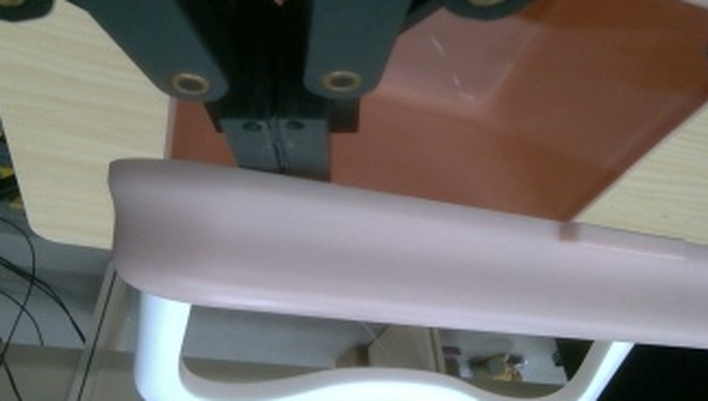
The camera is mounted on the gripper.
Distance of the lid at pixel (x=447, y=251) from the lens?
9.6 cm
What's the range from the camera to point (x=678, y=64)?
21.5 cm
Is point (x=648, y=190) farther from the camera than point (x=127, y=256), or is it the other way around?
Point (x=648, y=190)
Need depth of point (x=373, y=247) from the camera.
9.1 cm
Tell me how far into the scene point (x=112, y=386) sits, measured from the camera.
137.4 cm
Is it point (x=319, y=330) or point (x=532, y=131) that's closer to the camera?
Point (x=532, y=131)
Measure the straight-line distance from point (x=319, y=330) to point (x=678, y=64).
206.1 cm
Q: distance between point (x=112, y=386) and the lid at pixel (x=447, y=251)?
157.0 cm
